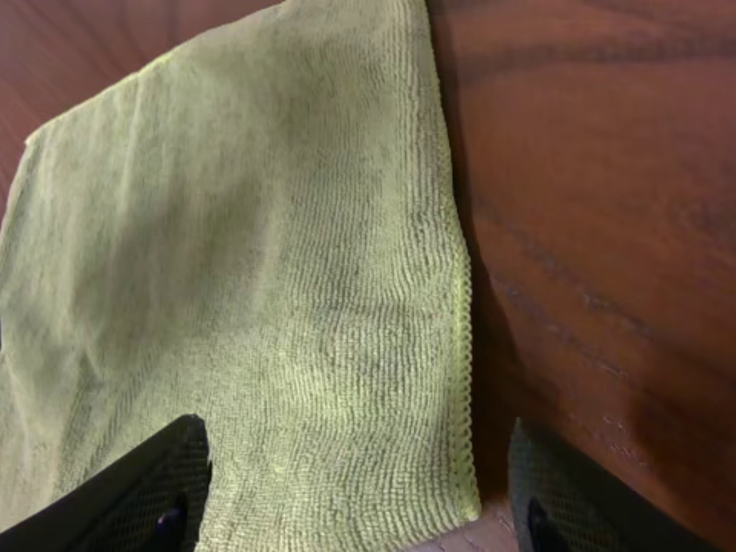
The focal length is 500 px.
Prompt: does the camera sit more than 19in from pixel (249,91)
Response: No.

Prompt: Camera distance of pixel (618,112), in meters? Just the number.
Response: 0.138

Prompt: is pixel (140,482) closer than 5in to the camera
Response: Yes.

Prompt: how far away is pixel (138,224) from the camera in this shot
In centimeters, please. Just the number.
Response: 23.4

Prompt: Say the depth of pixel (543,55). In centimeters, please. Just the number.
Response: 15.5

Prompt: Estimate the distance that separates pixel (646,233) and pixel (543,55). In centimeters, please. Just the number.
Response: 6.6

